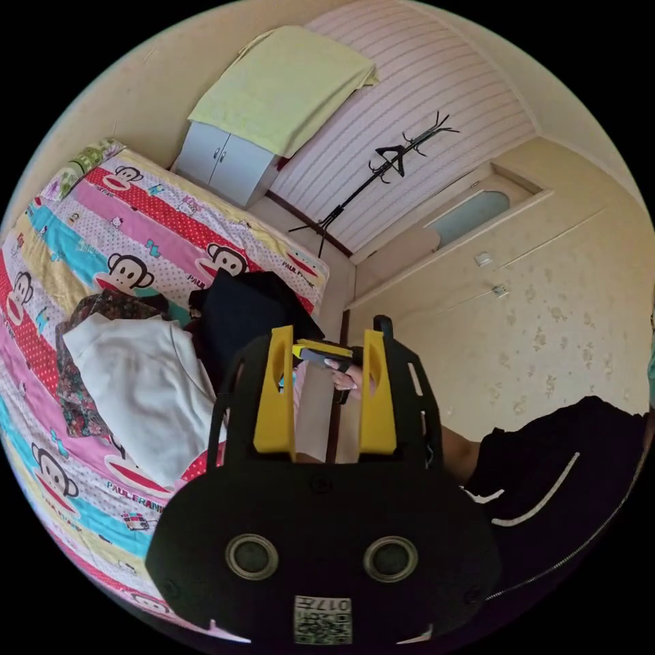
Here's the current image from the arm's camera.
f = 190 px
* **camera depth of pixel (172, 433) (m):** 0.22
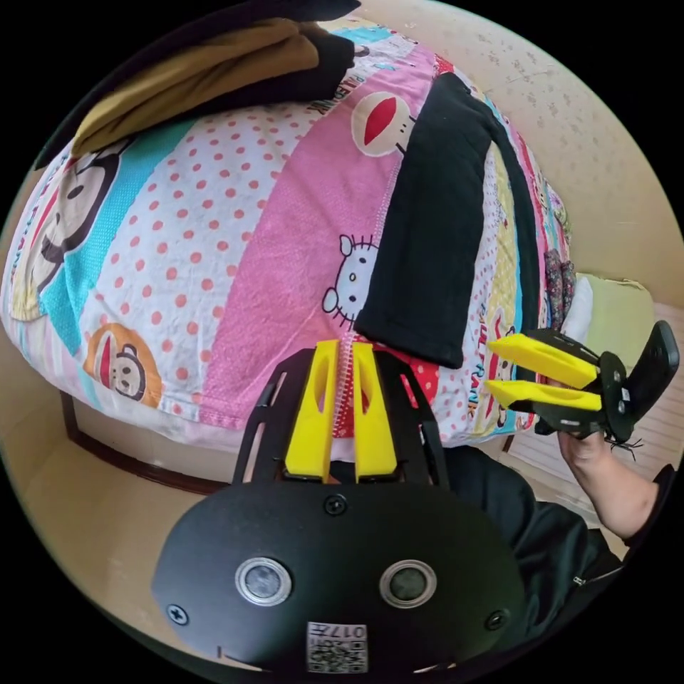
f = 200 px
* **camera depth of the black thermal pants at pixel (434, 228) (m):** 0.43
